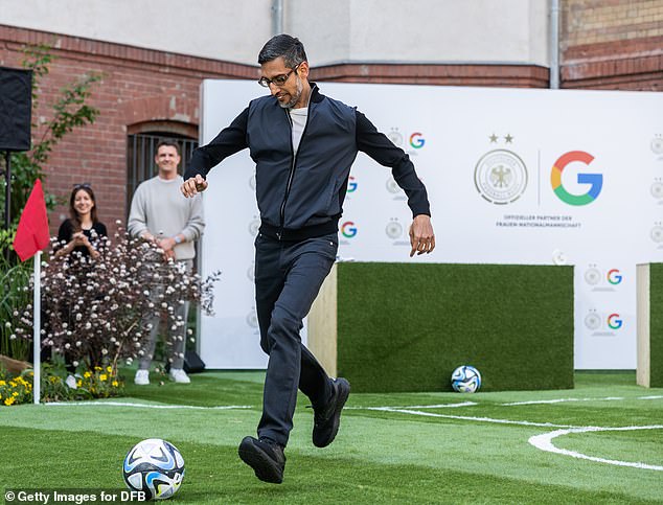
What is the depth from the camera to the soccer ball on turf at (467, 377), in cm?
1009.4
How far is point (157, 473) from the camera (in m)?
4.742
